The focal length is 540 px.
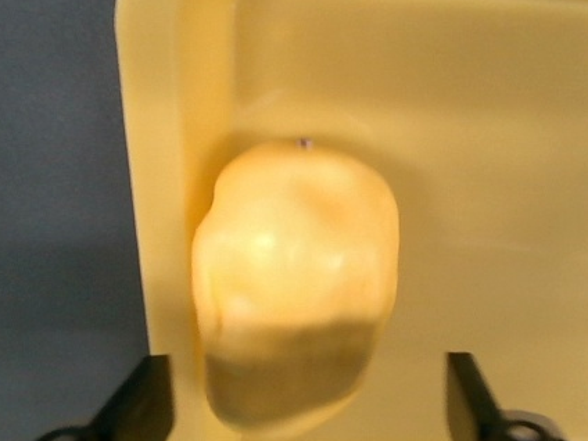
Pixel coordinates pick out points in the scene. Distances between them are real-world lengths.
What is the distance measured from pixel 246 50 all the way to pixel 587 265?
0.15 m

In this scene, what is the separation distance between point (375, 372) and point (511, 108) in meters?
0.12

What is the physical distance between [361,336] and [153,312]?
0.07 meters

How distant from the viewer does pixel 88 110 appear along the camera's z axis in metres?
0.17

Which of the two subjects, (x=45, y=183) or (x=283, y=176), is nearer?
(x=283, y=176)

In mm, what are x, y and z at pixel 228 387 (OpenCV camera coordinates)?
(-18, 46, 153)

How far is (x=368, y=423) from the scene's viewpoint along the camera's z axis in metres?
0.23

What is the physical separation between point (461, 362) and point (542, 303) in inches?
3.07

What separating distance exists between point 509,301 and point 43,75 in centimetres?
17.8

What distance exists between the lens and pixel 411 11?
0.493 feet

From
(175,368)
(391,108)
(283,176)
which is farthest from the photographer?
(175,368)

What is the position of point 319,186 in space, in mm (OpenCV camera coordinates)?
(7, -9, 138)

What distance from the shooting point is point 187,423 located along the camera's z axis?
0.20 m

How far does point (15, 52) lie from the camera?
0.16 metres

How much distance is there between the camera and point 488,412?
11.9 cm

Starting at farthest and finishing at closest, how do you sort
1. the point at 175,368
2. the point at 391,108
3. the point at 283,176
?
the point at 175,368, the point at 391,108, the point at 283,176

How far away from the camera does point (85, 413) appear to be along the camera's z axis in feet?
0.76

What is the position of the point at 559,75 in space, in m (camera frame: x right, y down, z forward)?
(0.083, -0.045, 0.159)

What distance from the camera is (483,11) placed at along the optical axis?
15.0 centimetres

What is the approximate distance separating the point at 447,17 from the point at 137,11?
8.5 cm

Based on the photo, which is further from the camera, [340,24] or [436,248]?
[436,248]

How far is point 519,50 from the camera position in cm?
15.5
